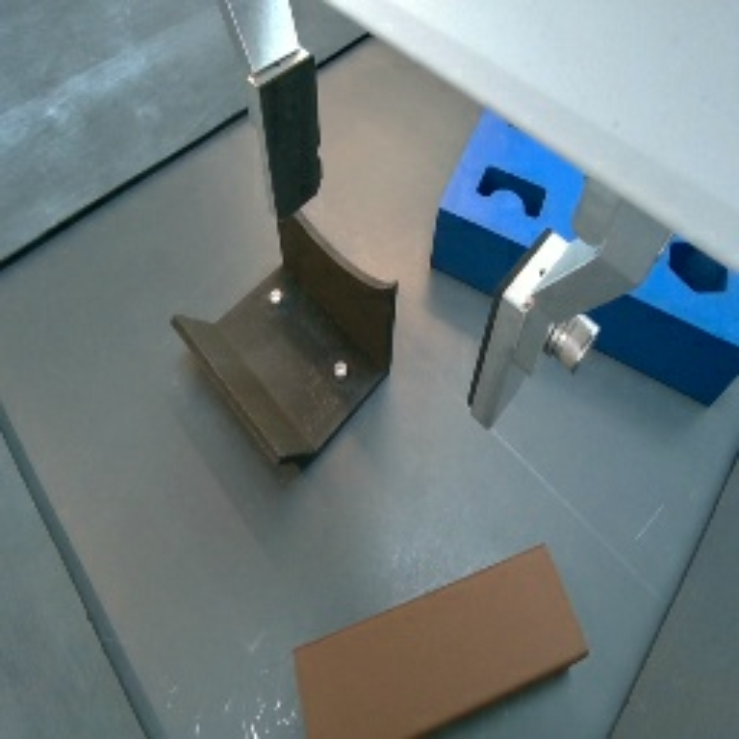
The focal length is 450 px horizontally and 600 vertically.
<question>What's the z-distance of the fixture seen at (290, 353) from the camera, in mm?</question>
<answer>343 mm</answer>
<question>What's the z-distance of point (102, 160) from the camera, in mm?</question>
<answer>419 mm</answer>
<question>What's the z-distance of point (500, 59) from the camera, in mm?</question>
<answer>73 mm</answer>
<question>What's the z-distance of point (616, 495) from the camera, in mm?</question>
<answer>303 mm</answer>
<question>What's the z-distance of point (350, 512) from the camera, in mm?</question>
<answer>297 mm</answer>
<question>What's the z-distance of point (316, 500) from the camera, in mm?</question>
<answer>301 mm</answer>
